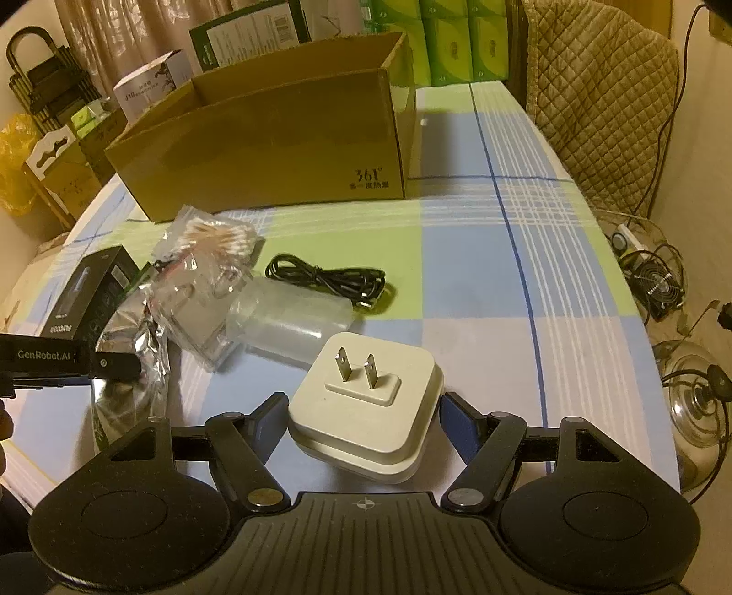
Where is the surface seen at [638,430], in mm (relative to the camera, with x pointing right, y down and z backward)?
(166, 69, -151)

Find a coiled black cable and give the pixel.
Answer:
[330, 279]

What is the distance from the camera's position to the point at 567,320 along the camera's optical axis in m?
0.206

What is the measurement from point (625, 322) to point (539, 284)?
0.073 meters

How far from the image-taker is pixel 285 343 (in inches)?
8.42

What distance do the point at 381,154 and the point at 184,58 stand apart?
0.593 m

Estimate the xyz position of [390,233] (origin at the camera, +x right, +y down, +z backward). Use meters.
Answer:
(0.021, -0.071, -0.284)

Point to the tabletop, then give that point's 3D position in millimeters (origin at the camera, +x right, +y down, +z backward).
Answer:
(481, 275), at (85, -31, -242)

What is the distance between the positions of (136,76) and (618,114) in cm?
99.8

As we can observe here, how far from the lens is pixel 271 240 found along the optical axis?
1.009 ft

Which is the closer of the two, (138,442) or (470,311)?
(138,442)

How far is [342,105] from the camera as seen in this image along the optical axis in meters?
0.234

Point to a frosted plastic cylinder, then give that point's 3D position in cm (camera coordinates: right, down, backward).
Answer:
(293,321), at (-4.6, 0.2, -21.3)

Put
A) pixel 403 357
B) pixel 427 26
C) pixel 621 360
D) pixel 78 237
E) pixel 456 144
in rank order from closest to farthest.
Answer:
pixel 403 357 < pixel 621 360 < pixel 456 144 < pixel 427 26 < pixel 78 237

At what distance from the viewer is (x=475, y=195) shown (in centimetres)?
29.8

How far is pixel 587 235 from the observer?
9.75 inches

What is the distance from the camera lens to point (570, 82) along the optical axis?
0.466m

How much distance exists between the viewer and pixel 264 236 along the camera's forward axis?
1.022 feet

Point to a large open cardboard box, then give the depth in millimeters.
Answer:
[275,147], 272 millimeters

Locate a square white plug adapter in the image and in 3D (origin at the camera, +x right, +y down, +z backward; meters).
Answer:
(366, 412), at (0.000, 0.035, -0.123)

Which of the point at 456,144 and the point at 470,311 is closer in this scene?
the point at 470,311

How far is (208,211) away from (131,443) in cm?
34.4
